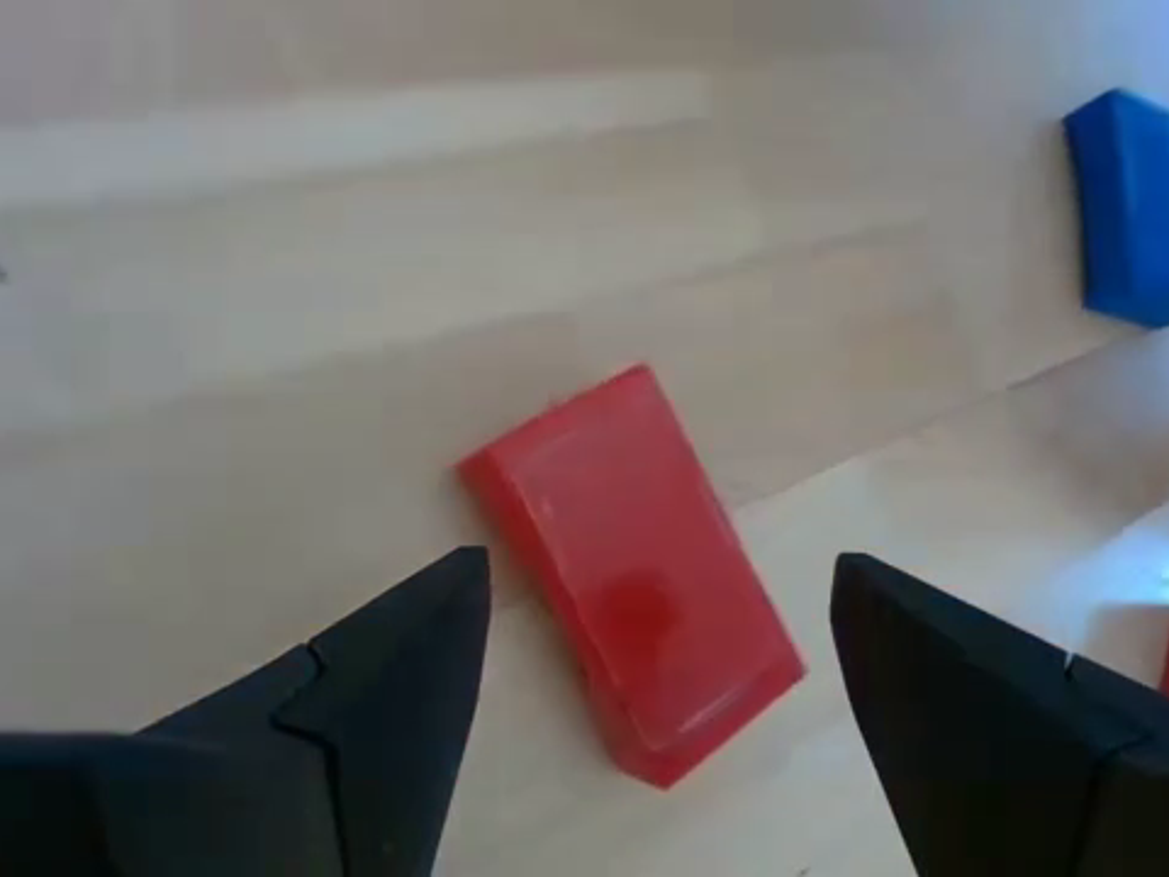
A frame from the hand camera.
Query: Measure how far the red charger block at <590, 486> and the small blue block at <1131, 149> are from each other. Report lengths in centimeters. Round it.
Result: 20 cm
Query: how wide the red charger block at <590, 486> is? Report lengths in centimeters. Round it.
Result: 3 cm
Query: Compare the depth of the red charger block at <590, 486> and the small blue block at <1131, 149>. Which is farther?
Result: the small blue block
